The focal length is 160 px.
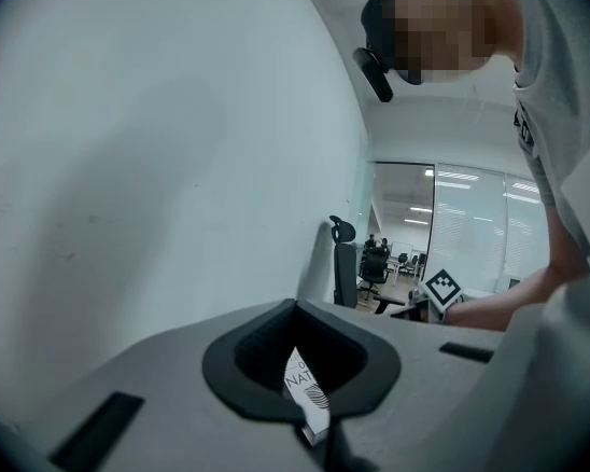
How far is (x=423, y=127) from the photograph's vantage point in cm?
182.2

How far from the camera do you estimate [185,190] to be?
348 millimetres

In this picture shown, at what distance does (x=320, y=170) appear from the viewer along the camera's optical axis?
92.0 centimetres

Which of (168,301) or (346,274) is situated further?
(346,274)

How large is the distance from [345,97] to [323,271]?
1483 millimetres

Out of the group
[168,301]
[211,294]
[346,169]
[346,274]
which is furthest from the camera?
[346,169]

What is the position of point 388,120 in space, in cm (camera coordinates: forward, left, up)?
(211.3, -157.0, 191.7)

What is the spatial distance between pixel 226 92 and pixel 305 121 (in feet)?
1.491

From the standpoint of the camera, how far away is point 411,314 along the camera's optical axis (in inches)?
9.54

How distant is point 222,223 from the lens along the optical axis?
459 mm

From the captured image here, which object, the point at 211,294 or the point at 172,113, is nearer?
the point at 172,113

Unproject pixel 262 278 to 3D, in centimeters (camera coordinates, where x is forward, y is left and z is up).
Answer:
(65.9, 13.5, -17.7)

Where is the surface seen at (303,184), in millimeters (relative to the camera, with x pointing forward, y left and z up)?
(791, -41, 258)

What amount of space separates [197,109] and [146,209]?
0.277 m

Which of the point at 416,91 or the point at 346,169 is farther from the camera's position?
the point at 416,91

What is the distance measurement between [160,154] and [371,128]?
3037 mm

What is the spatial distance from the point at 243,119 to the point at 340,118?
3.244 ft

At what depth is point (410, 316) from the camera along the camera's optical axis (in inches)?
9.57

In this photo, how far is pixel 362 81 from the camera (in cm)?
171.7

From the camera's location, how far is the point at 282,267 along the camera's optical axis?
0.776m

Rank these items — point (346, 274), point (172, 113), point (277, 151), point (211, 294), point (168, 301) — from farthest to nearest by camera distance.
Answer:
point (346, 274) → point (277, 151) → point (211, 294) → point (168, 301) → point (172, 113)

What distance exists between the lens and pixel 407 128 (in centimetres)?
196.0

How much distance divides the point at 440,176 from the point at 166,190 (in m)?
2.853
